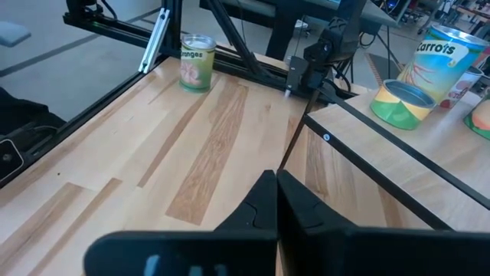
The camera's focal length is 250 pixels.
(1) What is the distance between the camera and the can @ (402, 104)?
Solution: It's 289 millimeters away.
(2) What's the actual width across the can @ (402, 104)?
Solution: That'd be about 61 millimeters.
